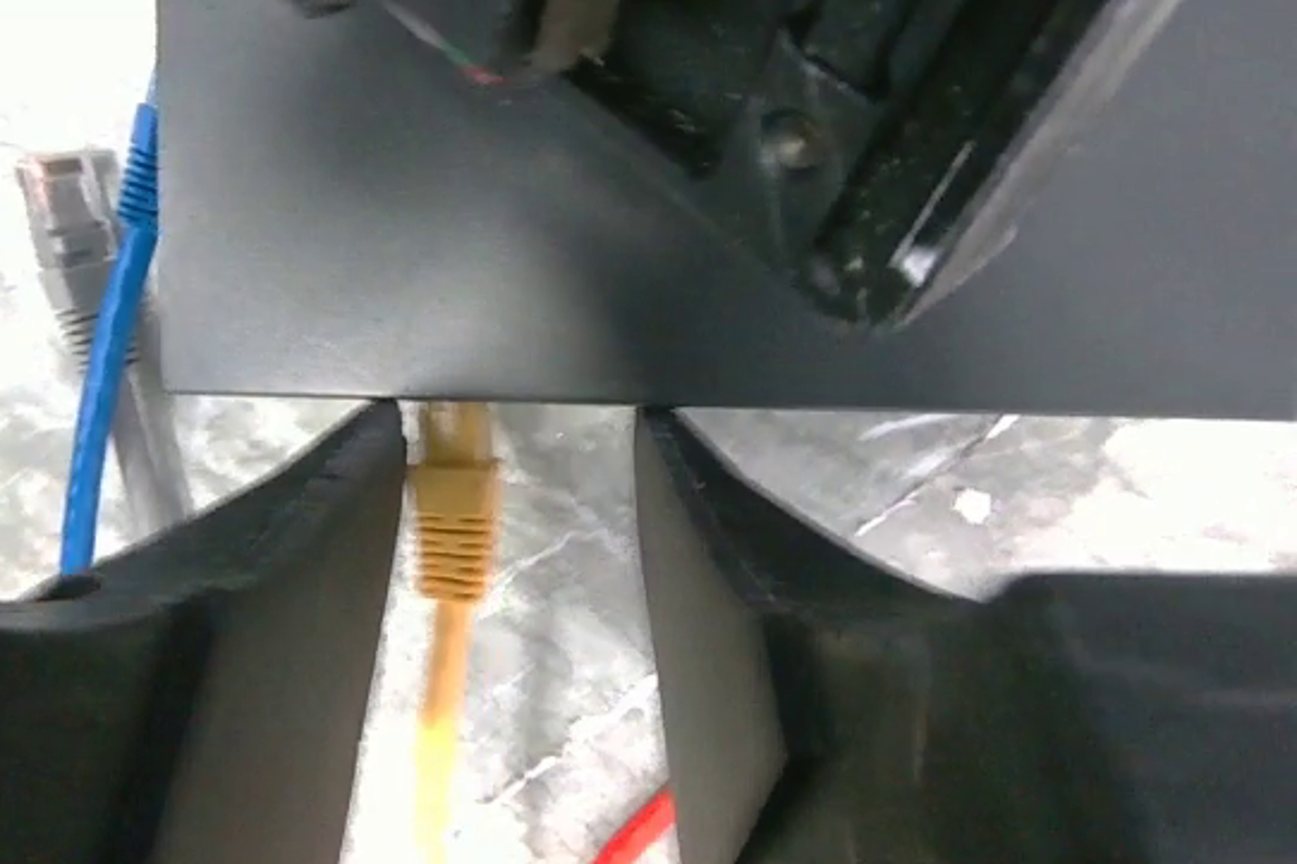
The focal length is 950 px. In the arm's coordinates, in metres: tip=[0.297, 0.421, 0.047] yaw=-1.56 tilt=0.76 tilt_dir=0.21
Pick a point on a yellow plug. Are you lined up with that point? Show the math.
Yellow plug: pixel (453, 479)
Spot straight below the gripper: (516, 417)
Gap right in the picture ~ -0.014 m
Gap up in the picture ~ -0.015 m
Picture right, in the arm's axes = (cos(yaw), sin(yaw)) = (cos(-1.56), sin(-1.56)) = (0.011, -1.000)
Picture up, in the arm's axes = (-sin(yaw), cos(yaw)) = (1.000, 0.011)
Move = gap right * picture right + gap up * picture up = -0.014 * (0.011, -1.000) + (-0.015) * (1.000, 0.011) = (-0.015, 0.014) m
New position = tip + move = (0.297, 0.421) + (-0.015, 0.014) = (0.282, 0.435) m
Distance to move = sqrt((-0.015)**2 + 0.014**2) = 0.021 m
Lined up (within 0.02 m)? 0.021 >= 0.02, so no
